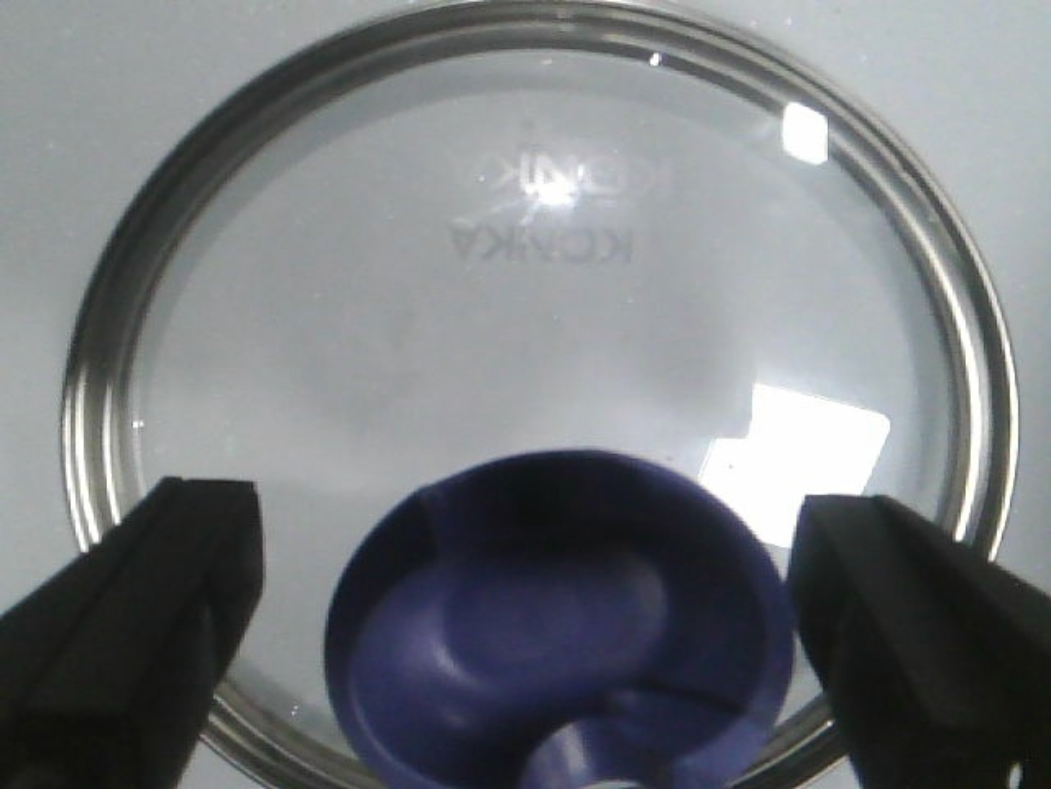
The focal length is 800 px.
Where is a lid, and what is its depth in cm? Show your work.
Location: (483, 230)
Edge pixels: (75, 516), (936, 190)
Span in the image = √((936 − 75)² + (516 − 190)²) = 921 px
Actual span ≈ 17.2 cm
Depth = focal length × actual span ÷ span in the image = 800 × 17.2 ÷ 921 = 14.9 cm
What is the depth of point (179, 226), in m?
0.15
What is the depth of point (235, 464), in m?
0.16
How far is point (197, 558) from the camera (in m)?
0.09
